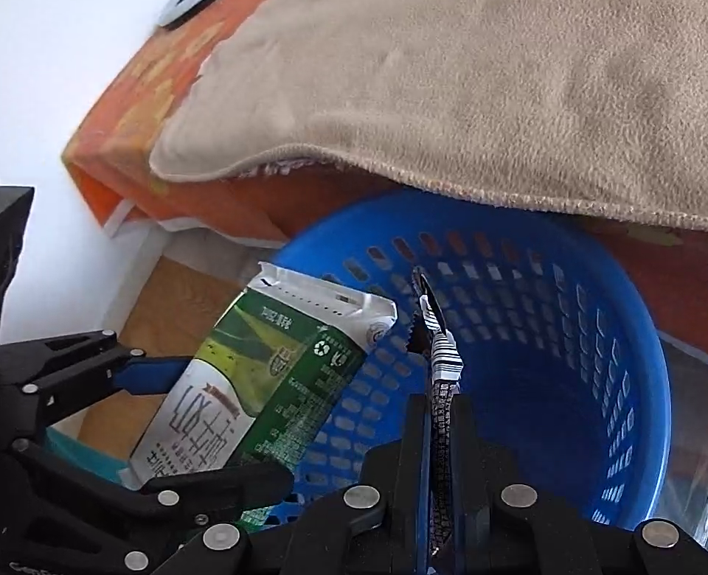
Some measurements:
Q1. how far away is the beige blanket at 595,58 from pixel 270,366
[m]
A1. 0.187

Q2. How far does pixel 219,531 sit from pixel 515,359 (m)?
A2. 0.356

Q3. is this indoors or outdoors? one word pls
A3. indoors

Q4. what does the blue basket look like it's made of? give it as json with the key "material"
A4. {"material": "plastic"}

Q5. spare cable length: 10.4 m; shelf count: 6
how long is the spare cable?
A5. the spare cable is 10.4 m long.

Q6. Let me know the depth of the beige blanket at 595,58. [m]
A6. 0.155

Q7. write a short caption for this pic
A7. robot grippers dropping trash into a bin

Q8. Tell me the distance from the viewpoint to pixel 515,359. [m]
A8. 0.385

